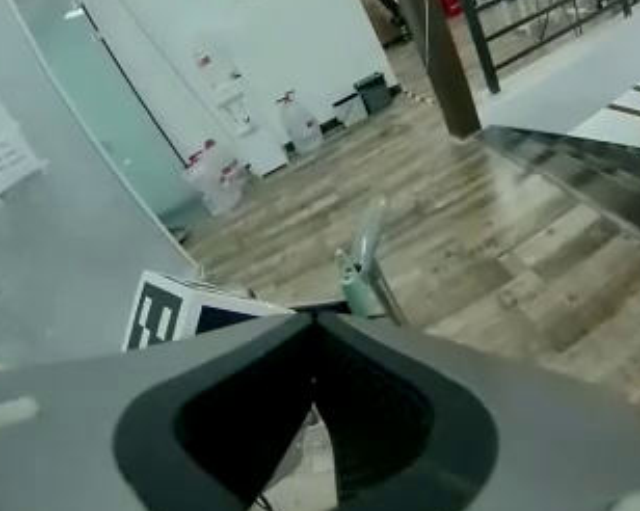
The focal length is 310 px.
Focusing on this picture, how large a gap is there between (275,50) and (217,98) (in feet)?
2.144

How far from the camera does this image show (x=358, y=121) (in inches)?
101.69

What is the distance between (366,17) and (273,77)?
3.271 ft

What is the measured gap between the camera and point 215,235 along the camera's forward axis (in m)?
2.298

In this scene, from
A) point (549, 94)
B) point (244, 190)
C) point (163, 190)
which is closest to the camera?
point (549, 94)

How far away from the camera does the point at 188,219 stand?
2610 millimetres

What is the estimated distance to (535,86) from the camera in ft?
4.587

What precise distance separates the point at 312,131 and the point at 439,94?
129.1cm

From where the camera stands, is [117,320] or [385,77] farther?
[385,77]

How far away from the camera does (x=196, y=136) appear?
2506mm

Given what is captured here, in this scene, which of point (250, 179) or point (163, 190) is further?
point (250, 179)

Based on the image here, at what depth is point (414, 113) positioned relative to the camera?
2.153 m

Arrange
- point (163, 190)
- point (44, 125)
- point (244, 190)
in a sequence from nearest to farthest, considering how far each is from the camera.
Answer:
point (44, 125)
point (163, 190)
point (244, 190)

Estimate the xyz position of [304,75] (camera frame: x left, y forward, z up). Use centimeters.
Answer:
(13.7, 238.3, 153.0)

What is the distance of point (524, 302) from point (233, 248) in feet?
5.374

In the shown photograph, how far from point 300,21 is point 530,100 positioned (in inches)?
74.85

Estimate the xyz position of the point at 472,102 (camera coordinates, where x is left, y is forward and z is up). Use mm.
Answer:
(-843, 1449, 781)

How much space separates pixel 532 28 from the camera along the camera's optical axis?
1913mm

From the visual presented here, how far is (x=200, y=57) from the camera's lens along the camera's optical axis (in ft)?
6.760

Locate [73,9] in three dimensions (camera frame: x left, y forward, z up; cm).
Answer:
(195.6, 152.1, 173.2)

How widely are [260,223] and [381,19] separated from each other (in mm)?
4108

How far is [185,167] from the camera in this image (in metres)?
2.530

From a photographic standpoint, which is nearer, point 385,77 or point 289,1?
point 289,1
